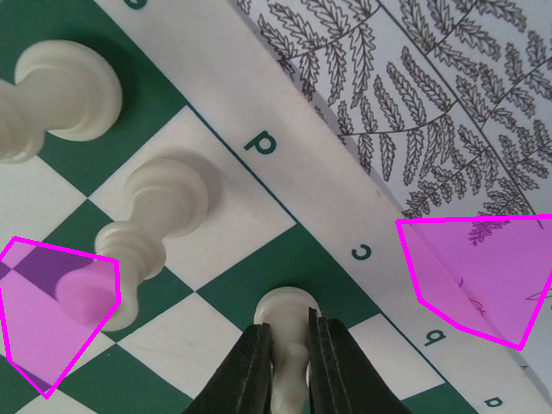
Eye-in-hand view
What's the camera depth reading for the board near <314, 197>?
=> Approximately 8.7 centimetres.
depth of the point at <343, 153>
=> The depth is 8.1 centimetres.
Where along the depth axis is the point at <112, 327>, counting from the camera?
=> 6.0 centimetres, roughly.
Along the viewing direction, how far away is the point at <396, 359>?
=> That's 11.1 centimetres.
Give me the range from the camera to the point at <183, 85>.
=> It's roughly 7.8 centimetres from the lens.
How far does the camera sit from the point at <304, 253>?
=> The depth is 9.5 centimetres.
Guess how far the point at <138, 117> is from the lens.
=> 8.2 centimetres or so.
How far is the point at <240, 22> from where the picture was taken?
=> The depth is 7.1 centimetres.
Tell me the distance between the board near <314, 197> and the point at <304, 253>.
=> It's about 1.6 centimetres.
